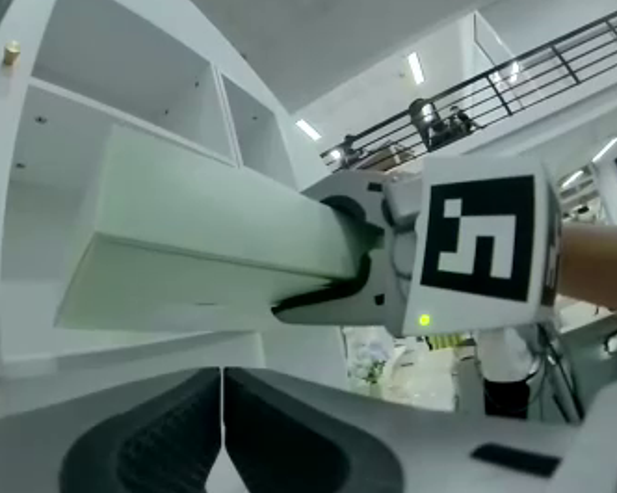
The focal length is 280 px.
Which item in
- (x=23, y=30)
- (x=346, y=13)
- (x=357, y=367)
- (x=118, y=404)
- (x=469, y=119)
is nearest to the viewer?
(x=118, y=404)

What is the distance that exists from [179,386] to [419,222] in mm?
134

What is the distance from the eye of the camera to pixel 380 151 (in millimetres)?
4666

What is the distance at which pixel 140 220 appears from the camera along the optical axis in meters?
0.089

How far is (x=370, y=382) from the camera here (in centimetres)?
123.9

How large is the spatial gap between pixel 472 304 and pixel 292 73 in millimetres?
5143

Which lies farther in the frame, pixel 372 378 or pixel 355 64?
pixel 355 64

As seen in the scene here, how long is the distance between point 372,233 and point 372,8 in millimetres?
5012

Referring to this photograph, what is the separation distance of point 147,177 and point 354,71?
221.85 inches

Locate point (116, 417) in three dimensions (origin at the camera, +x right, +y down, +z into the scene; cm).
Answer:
(-4.8, 4.8, 5.8)

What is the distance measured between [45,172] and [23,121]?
137 millimetres

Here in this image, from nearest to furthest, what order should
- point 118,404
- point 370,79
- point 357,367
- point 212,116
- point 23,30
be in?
point 118,404
point 23,30
point 212,116
point 357,367
point 370,79

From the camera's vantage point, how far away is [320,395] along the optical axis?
8.8cm

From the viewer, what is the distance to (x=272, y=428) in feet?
0.269

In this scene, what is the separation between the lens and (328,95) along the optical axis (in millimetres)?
4996

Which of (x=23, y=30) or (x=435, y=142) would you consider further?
(x=435, y=142)

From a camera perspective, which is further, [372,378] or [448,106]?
[448,106]

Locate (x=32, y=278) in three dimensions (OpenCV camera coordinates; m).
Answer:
(-0.433, 0.063, 0.307)

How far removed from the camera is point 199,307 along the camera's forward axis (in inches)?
7.06

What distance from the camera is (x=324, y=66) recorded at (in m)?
4.382

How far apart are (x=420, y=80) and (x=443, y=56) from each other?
0.641m

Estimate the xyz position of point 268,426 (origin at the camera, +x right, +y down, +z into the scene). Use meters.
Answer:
(-0.010, 0.058, 0.083)

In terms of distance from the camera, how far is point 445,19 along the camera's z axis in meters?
4.068
